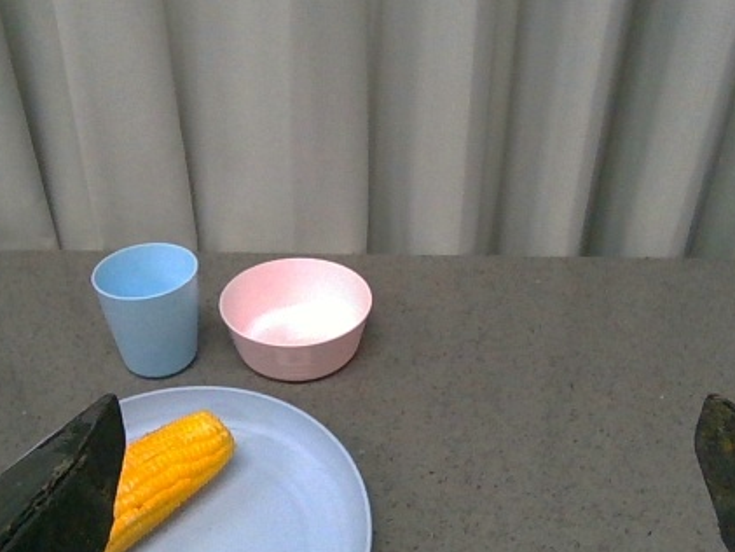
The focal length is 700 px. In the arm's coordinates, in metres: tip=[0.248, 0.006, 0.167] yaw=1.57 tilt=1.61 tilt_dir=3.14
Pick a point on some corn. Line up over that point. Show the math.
Corn: at (164, 479)
Where the gripper would land: below the picture
Error right in the picture ≈ -0.114 m
Error up in the picture ≈ 0.214 m
Picture right, in the arm's axes = (cos(yaw), sin(yaw)) = (cos(1.57), sin(1.57)) = (0.001, 1.000)
Picture up, in the arm's axes = (-sin(yaw), cos(yaw)) = (-1.000, 0.001)
Move = error right × picture right + error up × picture up = -0.114 × (0.001, 1.000) + 0.214 × (-1.000, 0.001) = (-0.214, -0.114) m
Target = tip + move = (0.248, 0.006) + (-0.214, -0.114) = (0.034, -0.108) m
Distance to move = √((-0.214)² + (-0.114)²) = 0.242 m
Lined up before the move (within 0.02 m)? 0.242 ≥ 0.02, so no
